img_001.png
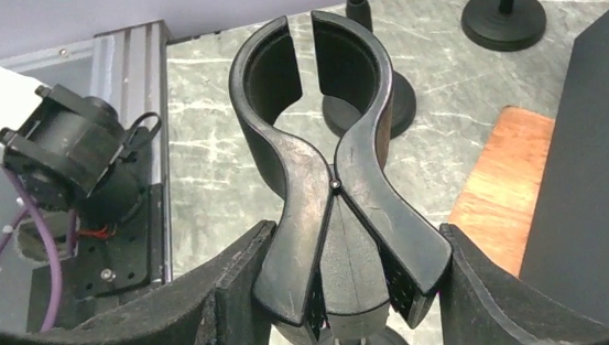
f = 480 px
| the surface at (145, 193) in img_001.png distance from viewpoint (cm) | 53.5 |
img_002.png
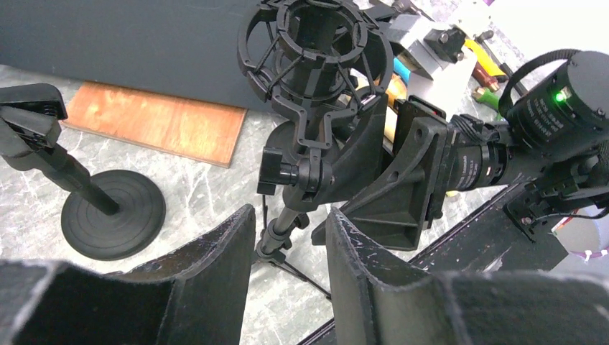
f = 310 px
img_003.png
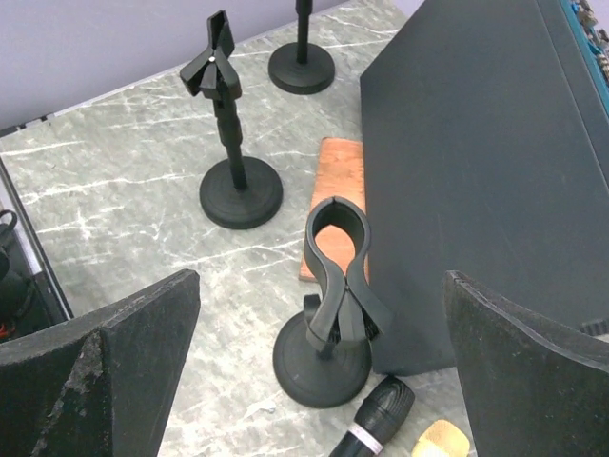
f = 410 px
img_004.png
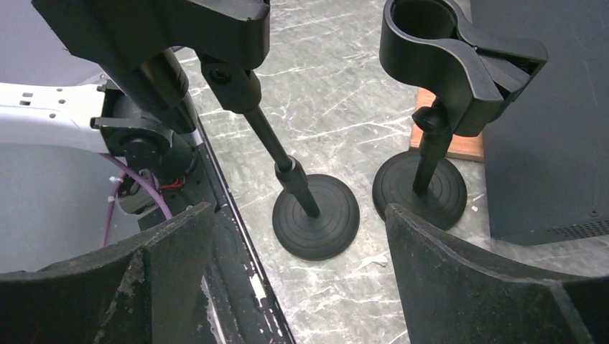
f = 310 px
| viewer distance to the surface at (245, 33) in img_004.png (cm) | 13.3 |
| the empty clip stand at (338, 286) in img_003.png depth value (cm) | 25.7 |
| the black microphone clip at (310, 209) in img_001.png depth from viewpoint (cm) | 12.3 |
